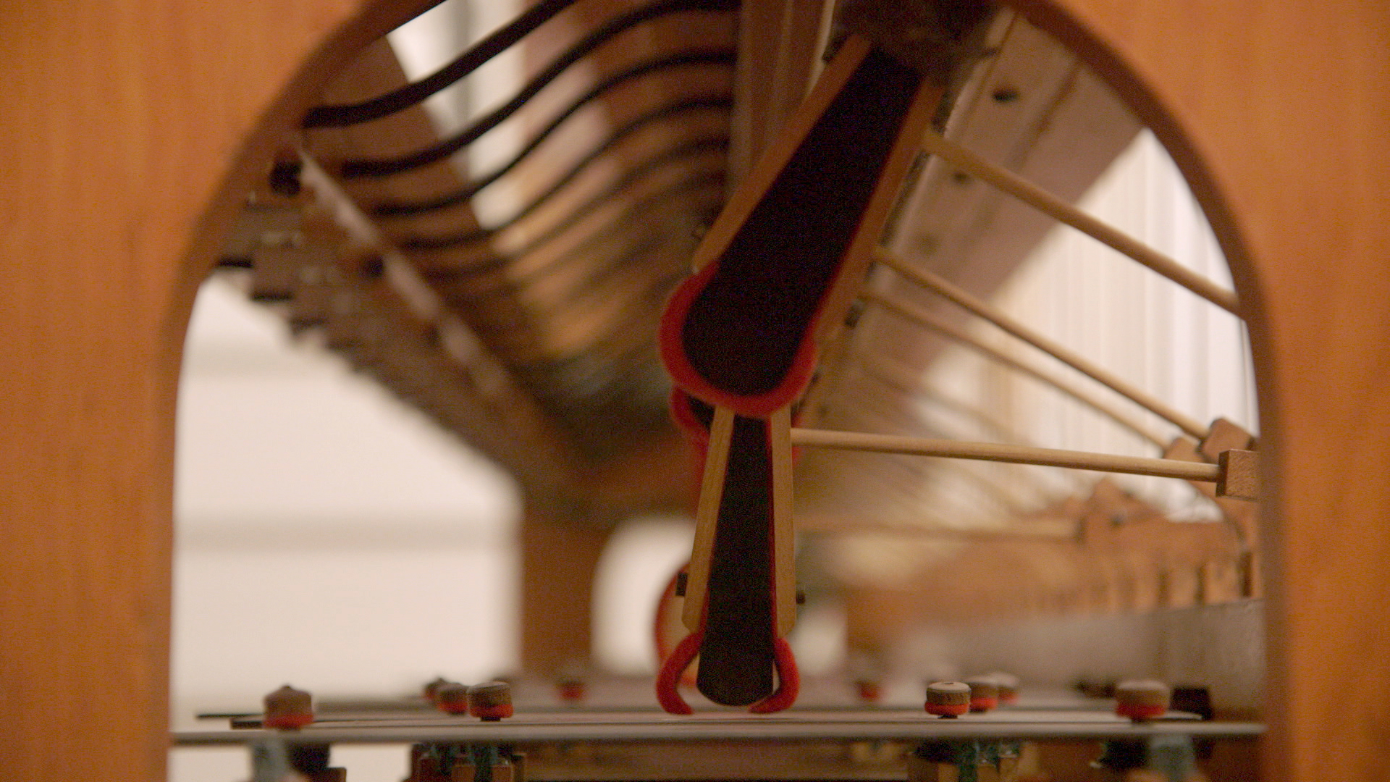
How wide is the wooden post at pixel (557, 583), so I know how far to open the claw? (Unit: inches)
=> The wooden post at pixel (557, 583) has a width of 2.1 inches.
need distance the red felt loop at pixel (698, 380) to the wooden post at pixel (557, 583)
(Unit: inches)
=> The distance of the red felt loop at pixel (698, 380) from the wooden post at pixel (557, 583) is about 44.3 inches.
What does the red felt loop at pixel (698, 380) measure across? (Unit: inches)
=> In reality, the red felt loop at pixel (698, 380) is 1.3 inches wide.
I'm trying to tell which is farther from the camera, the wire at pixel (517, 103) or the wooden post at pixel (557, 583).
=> Comparing how far the wire at pixel (517, 103) and the wooden post at pixel (557, 583) are from the camera, the farther is the wooden post.
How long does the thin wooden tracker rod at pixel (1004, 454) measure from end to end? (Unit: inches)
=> The length of the thin wooden tracker rod at pixel (1004, 454) is about 3.9 inches.
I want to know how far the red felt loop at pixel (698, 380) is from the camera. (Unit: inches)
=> From the viewpoint of this photo, the red felt loop at pixel (698, 380) is 17.9 inches away.
